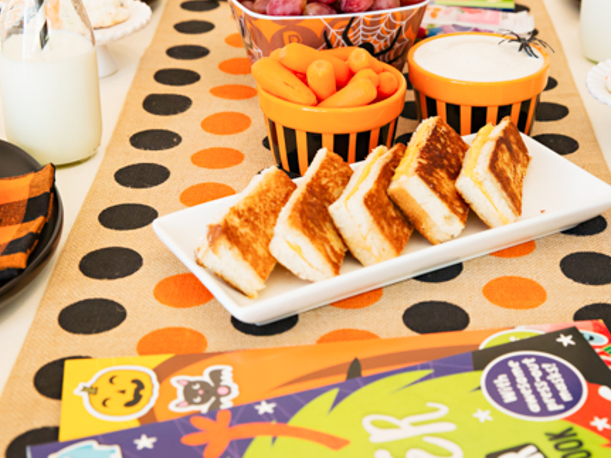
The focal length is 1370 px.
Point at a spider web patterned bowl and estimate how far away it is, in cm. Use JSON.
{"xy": [332, 30], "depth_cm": 94.3}
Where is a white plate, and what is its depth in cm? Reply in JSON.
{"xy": [294, 297], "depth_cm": 73.1}
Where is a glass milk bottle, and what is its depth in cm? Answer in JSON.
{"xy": [46, 51], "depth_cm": 86.3}
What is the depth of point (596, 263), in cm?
80.7
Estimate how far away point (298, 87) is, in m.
0.860
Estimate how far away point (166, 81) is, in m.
1.028
